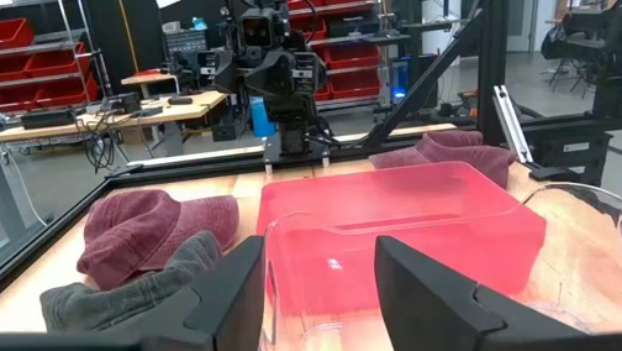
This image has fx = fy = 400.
**Which of these two is further from the camera: the spot at (191, 58), the spot at (375, 142)?**
the spot at (191, 58)

**Which of these two is further from the camera: the spot at (233, 260), the spot at (349, 246)?**
the spot at (349, 246)

**how far is the spot at (233, 260) from the spot at (373, 33) in real life
Spell it out.**
three hundred forty-four centimetres

**How far away from the viewer does the spot at (373, 33) sit? Spell it out.**
three hundred twenty-eight centimetres

**Quick one: depth of the spot at (409, 35)? Spell it out.**
three hundred fourteen centimetres

**Looking at this photo, what's the depth of the spot at (389, 25)? Spell it out.**
three hundred twenty-six centimetres

